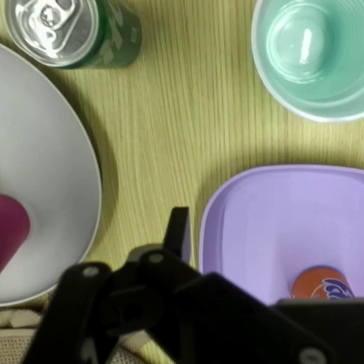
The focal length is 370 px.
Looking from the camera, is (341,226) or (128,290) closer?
(128,290)

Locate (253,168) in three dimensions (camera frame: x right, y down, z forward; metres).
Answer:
(0.063, -0.011, 0.317)

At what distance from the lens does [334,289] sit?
31.9 cm

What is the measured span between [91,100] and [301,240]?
232 millimetres

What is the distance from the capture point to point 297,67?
0.989ft

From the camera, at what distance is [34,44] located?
22.1 cm

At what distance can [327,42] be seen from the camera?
0.292 metres

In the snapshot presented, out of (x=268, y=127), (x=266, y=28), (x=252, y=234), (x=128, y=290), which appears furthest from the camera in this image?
(x=252, y=234)

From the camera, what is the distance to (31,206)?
14.48 inches

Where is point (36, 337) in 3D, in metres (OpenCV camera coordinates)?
(-0.033, 0.036, 0.089)

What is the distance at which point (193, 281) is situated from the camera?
0.097 meters

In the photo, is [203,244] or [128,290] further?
[203,244]

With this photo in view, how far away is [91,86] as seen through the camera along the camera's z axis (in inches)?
13.05

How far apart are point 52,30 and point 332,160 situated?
0.788ft

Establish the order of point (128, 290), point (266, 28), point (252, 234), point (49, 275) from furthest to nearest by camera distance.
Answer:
point (49, 275) > point (252, 234) > point (266, 28) > point (128, 290)

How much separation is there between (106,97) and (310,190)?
200mm

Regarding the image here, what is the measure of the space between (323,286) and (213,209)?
0.122 metres

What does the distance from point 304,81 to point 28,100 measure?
0.237 m

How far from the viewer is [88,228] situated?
1.191 ft

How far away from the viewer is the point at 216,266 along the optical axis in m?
0.363

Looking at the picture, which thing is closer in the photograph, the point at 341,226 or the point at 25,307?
the point at 341,226

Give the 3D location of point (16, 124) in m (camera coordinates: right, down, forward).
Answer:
(-0.145, -0.050, 0.346)

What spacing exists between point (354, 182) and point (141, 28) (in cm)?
22.6
